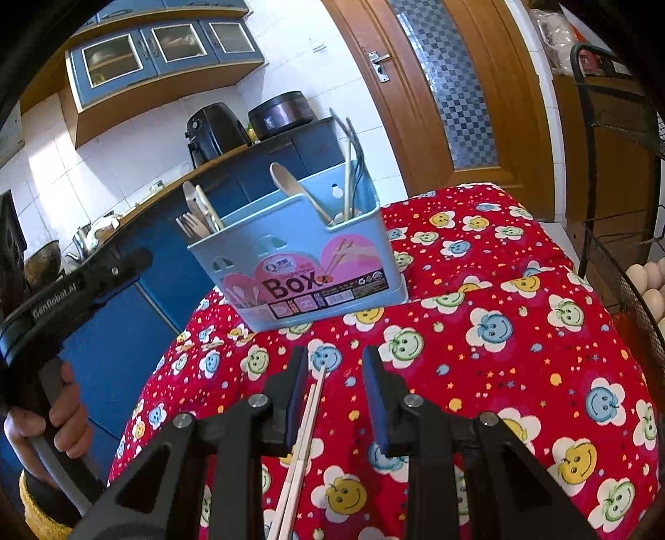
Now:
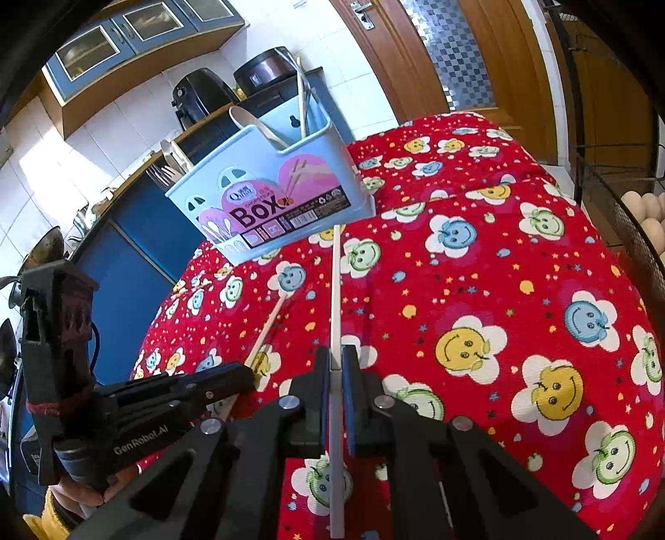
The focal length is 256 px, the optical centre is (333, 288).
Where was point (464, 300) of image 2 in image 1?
[504, 393]
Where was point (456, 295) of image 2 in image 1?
[497, 390]
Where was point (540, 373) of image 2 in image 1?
[565, 451]
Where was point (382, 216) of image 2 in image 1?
[422, 304]
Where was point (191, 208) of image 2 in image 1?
[216, 268]
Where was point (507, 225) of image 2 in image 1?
[538, 319]
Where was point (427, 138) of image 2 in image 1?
[452, 213]
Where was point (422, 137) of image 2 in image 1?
[447, 211]
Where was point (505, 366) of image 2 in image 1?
[539, 449]
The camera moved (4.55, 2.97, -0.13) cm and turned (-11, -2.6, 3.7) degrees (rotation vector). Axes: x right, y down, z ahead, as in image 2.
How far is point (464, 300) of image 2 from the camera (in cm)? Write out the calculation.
Match in image 1: (504, 393)
Lens distortion: too large to triangulate
Depth ≈ 13.6 cm
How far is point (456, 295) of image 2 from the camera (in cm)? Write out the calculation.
Match in image 1: (497, 390)
Lens distortion: too large to triangulate
Depth ≈ 14.1 cm
